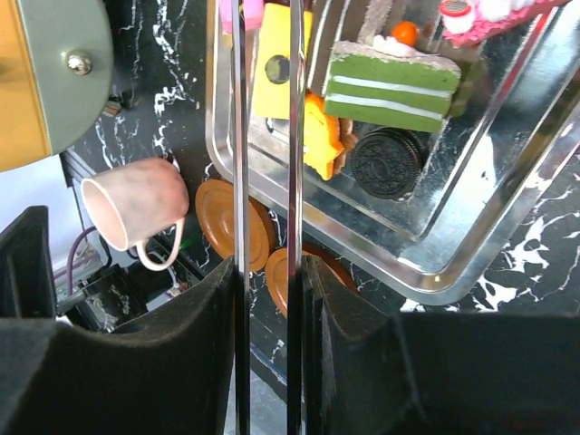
<question>left or right of the jaws: the pink sweet located at (482,31)</question>
<answer>Right.</answer>
<question>Looking at the gripper, is the pink cup located at (133,201) off to its left or its right?</question>
<answer>Left.</answer>
<question>In this picture, how far from the camera is the pink sweet located at (482,31)? In inches, please.</question>
<answer>6.0 inches.</answer>
